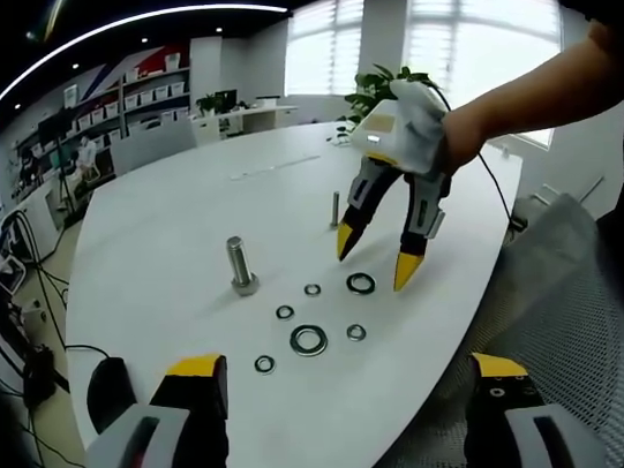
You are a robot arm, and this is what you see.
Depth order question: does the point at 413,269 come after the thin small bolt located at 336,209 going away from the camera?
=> No
